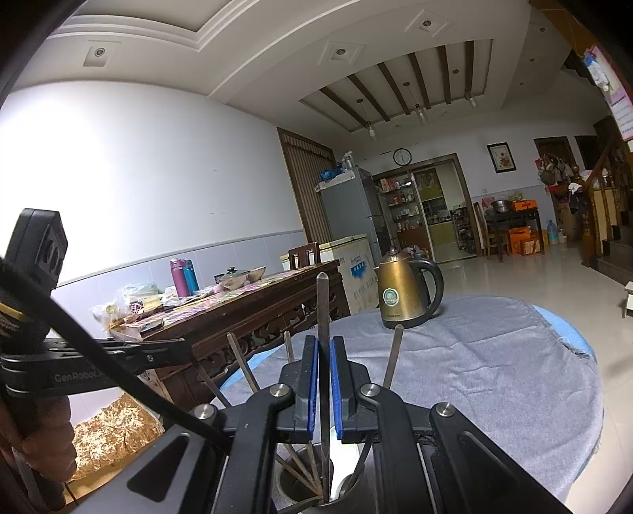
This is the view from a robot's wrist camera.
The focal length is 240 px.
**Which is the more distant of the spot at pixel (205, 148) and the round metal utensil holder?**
the spot at pixel (205, 148)

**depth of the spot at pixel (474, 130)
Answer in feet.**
around 10.9 ft

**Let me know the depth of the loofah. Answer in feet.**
I can't answer that: there isn't a loofah in the photo.

